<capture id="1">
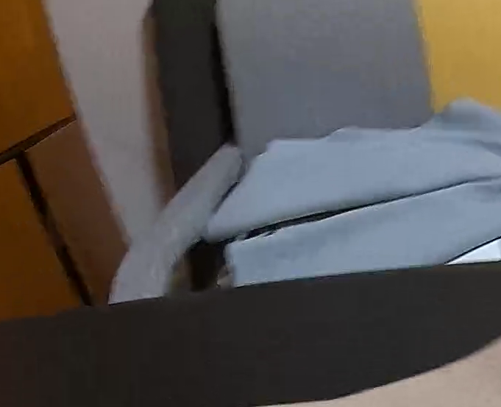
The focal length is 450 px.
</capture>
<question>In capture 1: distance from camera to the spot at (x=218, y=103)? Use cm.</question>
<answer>About 94.9 centimeters.</answer>
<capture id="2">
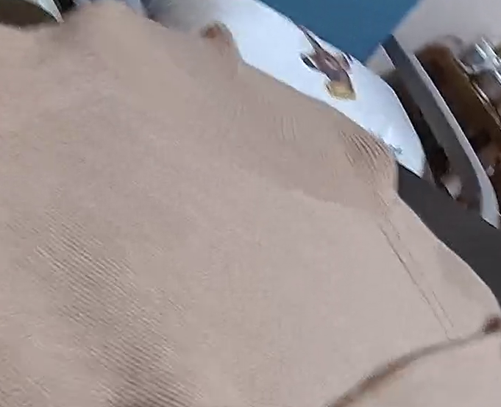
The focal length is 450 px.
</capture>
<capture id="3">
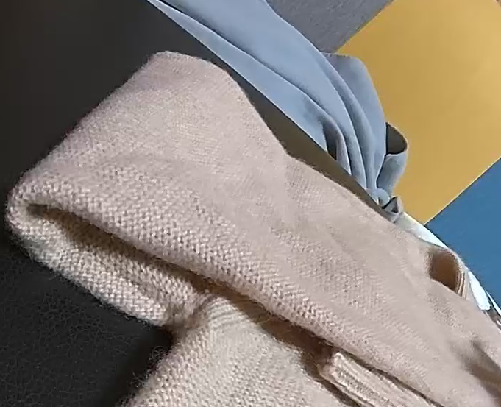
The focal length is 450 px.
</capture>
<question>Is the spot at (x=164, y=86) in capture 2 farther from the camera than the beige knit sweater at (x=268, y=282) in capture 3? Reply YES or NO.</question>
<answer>YES.</answer>
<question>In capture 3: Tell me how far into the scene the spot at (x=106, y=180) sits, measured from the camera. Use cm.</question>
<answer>About 12.5 centimeters.</answer>
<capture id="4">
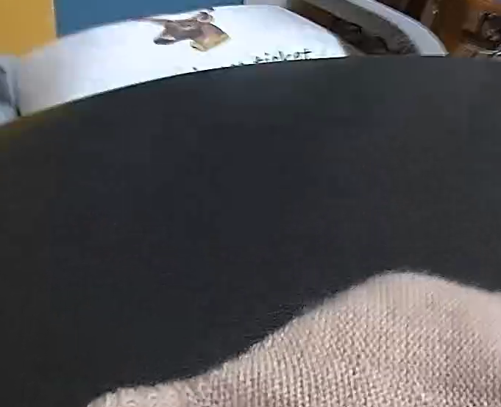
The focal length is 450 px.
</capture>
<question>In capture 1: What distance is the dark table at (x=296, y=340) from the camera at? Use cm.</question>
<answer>About 30.8 centimeters.</answer>
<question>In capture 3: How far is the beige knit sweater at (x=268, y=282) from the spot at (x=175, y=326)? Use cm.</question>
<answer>About 3.3 centimeters.</answer>
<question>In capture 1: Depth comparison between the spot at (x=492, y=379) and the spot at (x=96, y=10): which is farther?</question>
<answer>The spot at (x=96, y=10).</answer>
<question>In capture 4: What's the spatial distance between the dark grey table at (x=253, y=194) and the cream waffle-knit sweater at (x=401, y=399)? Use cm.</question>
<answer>About 14.1 centimeters.</answer>
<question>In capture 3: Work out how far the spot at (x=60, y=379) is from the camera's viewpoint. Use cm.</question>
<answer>About 10.5 centimeters.</answer>
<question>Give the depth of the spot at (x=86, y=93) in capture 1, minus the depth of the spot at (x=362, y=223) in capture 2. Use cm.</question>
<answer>99.7 centimeters.</answer>
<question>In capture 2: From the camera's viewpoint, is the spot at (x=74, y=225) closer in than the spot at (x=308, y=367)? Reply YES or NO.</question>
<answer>YES.</answer>
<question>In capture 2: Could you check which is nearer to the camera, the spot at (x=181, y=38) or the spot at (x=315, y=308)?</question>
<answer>The spot at (x=315, y=308).</answer>
